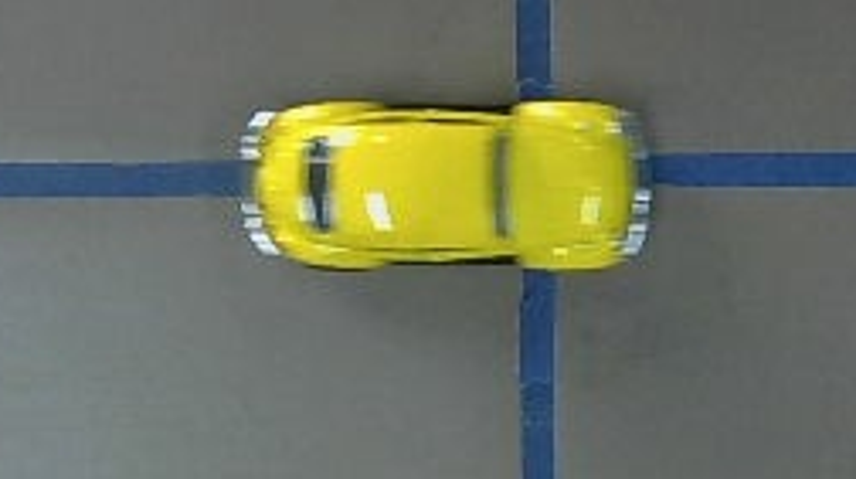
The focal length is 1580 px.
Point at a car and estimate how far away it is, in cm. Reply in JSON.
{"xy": [354, 181], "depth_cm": 43.7}
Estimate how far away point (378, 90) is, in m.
0.46
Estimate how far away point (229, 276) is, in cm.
46.9
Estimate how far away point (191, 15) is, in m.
0.46
